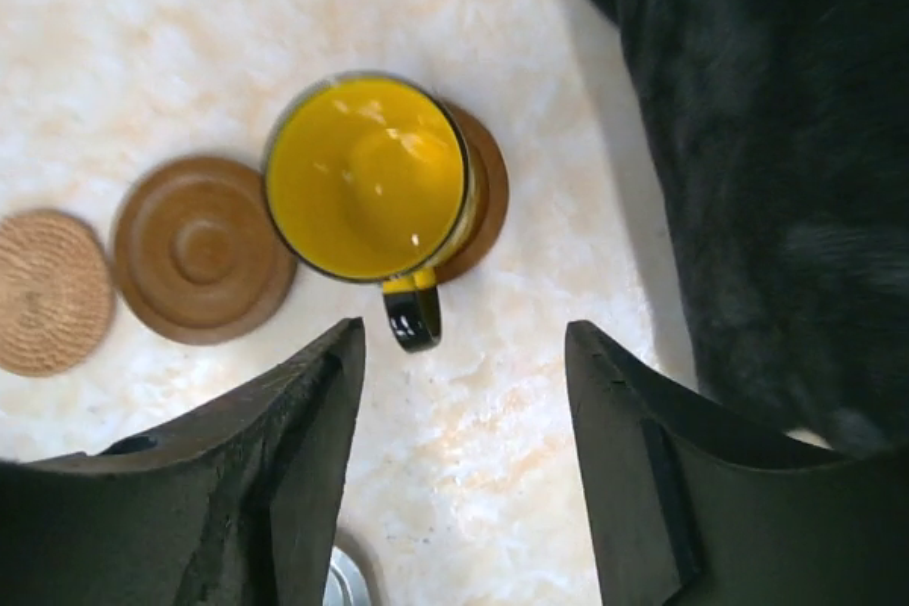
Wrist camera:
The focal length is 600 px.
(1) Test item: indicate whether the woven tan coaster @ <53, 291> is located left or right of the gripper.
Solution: left
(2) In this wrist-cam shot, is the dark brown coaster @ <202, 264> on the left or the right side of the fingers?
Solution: left
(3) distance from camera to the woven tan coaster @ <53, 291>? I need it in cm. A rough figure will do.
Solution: approx. 35 centimetres
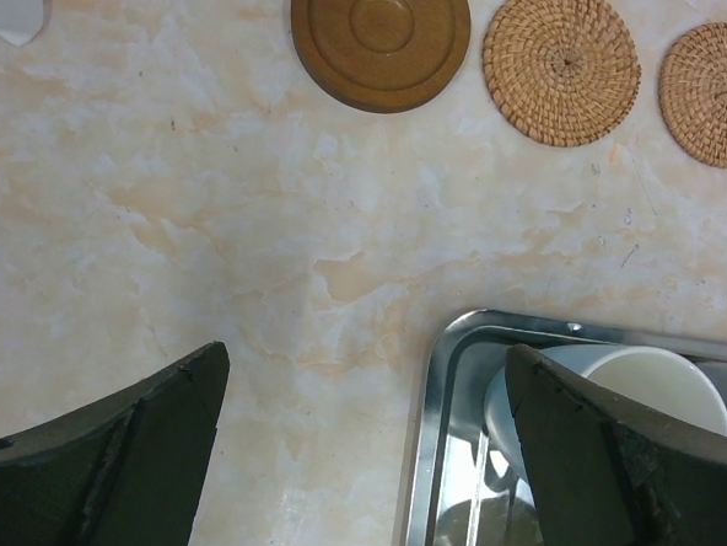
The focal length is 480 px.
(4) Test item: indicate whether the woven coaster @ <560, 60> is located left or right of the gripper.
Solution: right
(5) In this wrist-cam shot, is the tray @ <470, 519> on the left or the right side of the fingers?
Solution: right
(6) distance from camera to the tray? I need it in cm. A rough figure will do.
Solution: approx. 29 centimetres
